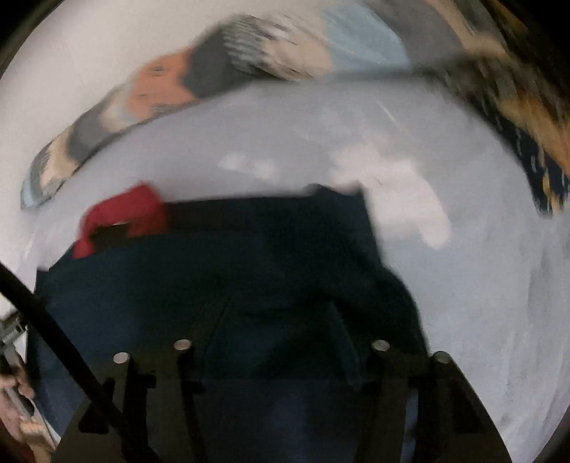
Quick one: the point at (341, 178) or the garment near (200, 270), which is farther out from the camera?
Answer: point at (341, 178)
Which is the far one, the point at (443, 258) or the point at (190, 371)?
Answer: point at (443, 258)
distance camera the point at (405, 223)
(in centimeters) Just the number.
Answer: 14.5
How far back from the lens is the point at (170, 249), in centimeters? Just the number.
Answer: 16.4
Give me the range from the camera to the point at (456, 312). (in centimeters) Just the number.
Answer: 10.7
